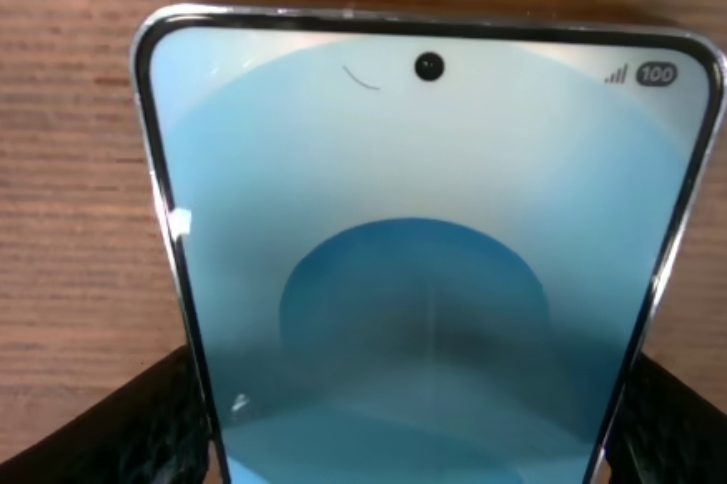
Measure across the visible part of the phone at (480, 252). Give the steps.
True size: about 7.0 cm
Edges: (166, 242), (671, 259)
Size in pixels = sqrt((671 - 166)^2 + (259 - 242)^2) = 505 px
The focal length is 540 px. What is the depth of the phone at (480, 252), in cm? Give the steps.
Depth = focal length * true size / size in pixels = 540 * 7.0 / 505 = 7.5 cm
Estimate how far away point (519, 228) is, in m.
0.07
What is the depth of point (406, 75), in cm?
6.3
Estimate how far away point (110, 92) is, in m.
0.07
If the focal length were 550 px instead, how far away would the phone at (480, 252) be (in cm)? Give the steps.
Depth = focal length * true size / size in pixels = 550 * 7.0 / 505 = 7.6 cm
